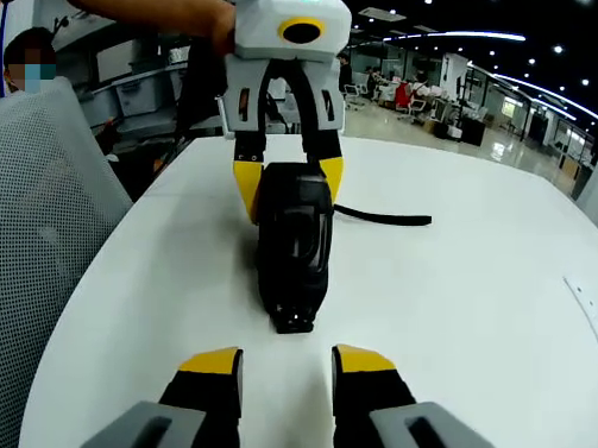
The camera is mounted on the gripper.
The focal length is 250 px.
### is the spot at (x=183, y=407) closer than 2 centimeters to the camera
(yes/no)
no

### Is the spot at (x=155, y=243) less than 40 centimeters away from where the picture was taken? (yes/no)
yes

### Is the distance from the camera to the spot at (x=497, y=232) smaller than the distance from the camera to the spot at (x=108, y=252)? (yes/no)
no

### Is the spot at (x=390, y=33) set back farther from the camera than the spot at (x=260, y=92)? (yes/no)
yes

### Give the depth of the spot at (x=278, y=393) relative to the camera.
12.0 centimeters

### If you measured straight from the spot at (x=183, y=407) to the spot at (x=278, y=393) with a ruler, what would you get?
8.0 centimeters

